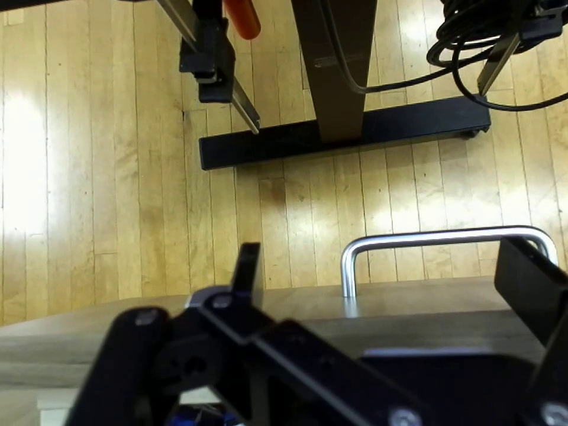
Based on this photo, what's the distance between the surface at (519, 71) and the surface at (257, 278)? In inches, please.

About 40.1 inches

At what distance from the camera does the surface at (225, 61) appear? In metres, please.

About 0.267 metres

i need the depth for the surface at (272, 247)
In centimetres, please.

About 98.2 centimetres

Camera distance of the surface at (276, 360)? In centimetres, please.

About 8.7 centimetres

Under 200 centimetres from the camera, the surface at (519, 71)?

Yes

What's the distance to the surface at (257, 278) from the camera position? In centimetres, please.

About 13.9 centimetres

